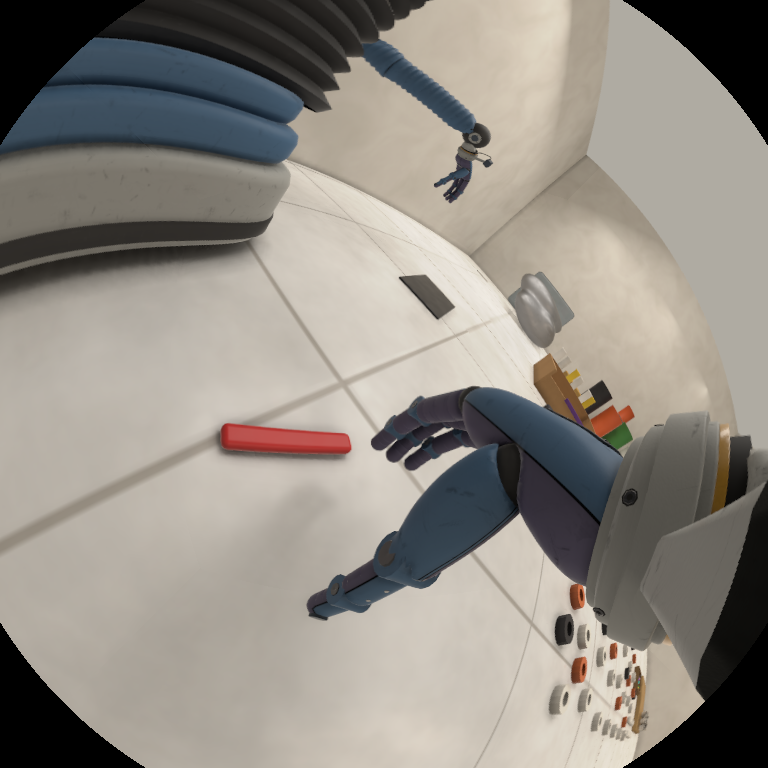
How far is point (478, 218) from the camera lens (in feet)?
8.350

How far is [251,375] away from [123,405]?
0.427ft

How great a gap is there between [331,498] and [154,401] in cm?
17.8

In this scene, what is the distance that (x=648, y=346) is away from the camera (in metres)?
2.496

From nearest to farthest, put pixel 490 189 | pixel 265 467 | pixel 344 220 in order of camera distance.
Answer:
pixel 265 467 → pixel 344 220 → pixel 490 189

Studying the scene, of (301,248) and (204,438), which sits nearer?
(204,438)

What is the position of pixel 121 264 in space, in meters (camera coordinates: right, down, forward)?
(-0.298, -0.136, 0.184)

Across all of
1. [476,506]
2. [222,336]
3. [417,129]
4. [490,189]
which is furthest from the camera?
[490,189]

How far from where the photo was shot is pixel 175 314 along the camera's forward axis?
0.709ft

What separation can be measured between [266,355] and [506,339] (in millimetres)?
1344

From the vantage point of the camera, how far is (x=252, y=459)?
20.4cm

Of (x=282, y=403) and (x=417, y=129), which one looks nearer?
(x=282, y=403)

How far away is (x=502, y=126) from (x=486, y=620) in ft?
8.223

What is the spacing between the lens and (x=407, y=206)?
1707mm

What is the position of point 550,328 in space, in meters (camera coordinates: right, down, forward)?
(1.595, -0.532, 2.239)

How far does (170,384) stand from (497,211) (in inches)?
140.06

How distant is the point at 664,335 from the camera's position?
7.566 ft

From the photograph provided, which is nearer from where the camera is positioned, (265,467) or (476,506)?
(476,506)

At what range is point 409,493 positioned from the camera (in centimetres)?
29.9

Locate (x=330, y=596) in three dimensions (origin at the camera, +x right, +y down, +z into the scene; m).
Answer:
(-0.025, 0.100, 0.100)

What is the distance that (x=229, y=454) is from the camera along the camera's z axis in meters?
0.192

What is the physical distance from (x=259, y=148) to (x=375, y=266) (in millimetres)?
461

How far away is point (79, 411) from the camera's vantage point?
0.111m
